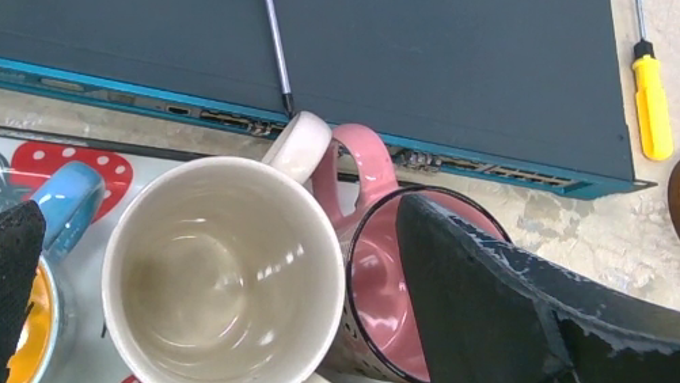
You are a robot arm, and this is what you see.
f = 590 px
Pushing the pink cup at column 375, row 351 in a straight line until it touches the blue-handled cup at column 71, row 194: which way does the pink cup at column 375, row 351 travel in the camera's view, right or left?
left
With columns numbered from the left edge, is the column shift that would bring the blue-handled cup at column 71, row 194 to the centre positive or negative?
positive
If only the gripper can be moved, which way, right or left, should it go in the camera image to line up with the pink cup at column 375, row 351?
right
